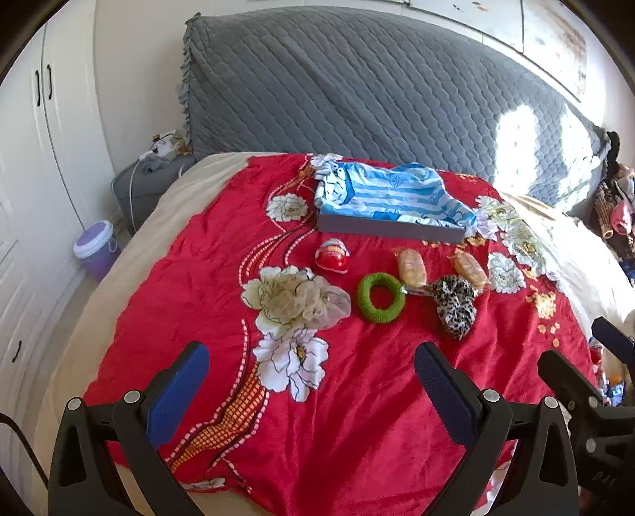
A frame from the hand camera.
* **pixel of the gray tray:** <389, 229>
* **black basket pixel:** black basket not found
